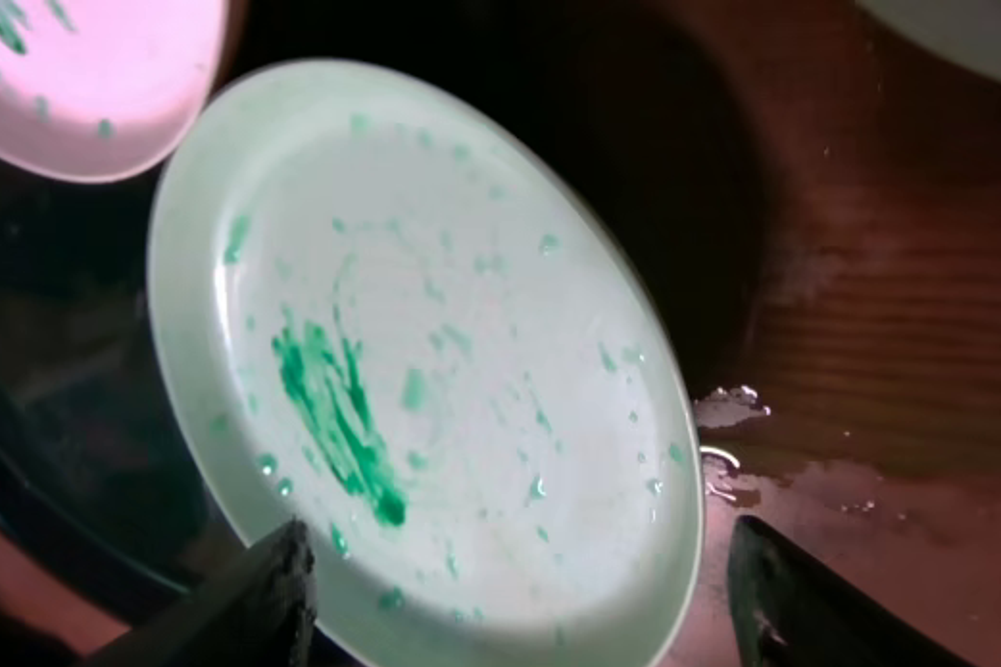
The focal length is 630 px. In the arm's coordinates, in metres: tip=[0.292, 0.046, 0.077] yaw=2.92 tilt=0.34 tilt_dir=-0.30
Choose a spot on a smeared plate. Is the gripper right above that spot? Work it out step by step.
Smeared plate: at (66, 79)
Going straight down, the gripper lands at: (622, 349)
Error right in the image ≈ -0.188 m
Error up in the image ≈ 0.068 m
Image right, in the arm's axes = (cos(yaw), sin(yaw)) = (cos(2.92), sin(2.92)) = (-0.976, 0.220)
Image up, in the arm's axes = (-sin(yaw), cos(yaw)) = (-0.220, -0.976)
Move = error right · image right + error up · image up = -0.188 · (-0.976, 0.220) + 0.068 · (-0.220, -0.976) = (0.169, -0.108) m
Goal = tip + move = (0.292, 0.046) + (0.169, -0.108) = (0.461, -0.062) m
Distance to move = √(0.169² + (-0.108)²) = 0.201 m
Lined up (within 0.02 m)? 0.201 ≥ 0.02, so no
